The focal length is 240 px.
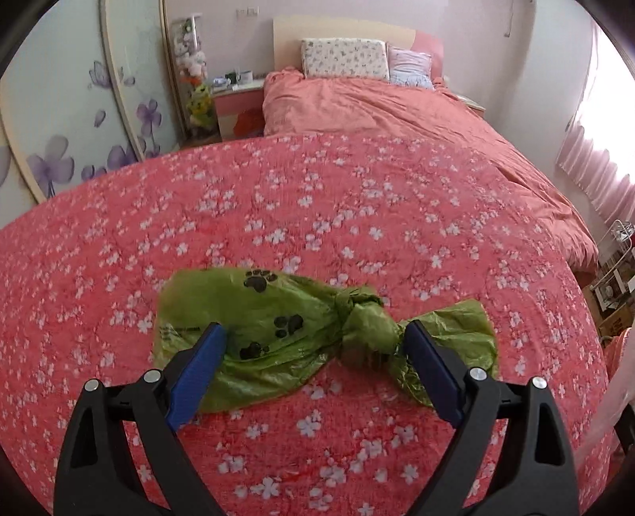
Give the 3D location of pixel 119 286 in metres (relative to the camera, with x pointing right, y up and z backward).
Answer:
(-0.138, -0.019, -0.130)

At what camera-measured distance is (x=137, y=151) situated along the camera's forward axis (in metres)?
1.118

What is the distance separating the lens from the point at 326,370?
0.110 meters

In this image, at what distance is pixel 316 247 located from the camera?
155 millimetres

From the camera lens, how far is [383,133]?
0.813 m

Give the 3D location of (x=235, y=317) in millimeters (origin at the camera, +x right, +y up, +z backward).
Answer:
(-41, -29, -115)

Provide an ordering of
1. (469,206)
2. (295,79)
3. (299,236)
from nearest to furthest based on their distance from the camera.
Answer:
(299,236) → (469,206) → (295,79)

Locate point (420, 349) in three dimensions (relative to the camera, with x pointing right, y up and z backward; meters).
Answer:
(0.043, -0.037, -0.091)

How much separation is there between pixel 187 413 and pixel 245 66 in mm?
2225

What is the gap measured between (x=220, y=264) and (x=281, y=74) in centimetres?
181.8

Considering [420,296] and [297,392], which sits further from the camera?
[420,296]

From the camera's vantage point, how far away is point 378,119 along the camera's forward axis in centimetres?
93.0

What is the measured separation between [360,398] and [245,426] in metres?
0.056

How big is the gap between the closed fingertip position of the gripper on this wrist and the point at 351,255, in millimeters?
48

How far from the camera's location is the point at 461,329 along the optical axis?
0.377 feet

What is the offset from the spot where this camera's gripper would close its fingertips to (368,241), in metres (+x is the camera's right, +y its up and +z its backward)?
(0.034, 0.047, -0.029)

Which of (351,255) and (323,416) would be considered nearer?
(323,416)

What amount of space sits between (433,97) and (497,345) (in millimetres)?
1898

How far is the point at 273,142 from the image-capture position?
243mm

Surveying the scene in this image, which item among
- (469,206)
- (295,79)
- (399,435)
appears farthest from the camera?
(295,79)

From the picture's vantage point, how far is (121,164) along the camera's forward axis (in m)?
0.999

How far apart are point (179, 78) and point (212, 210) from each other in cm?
211.6

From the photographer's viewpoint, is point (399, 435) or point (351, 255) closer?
point (399, 435)

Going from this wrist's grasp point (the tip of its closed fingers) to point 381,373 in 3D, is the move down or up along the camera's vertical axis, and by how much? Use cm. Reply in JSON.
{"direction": "down", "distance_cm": 2.1}

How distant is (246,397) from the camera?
9.6 cm

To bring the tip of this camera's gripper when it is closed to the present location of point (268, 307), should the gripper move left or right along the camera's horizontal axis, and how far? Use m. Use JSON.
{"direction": "left", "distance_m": 0.024}

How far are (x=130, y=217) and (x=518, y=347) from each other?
0.319m
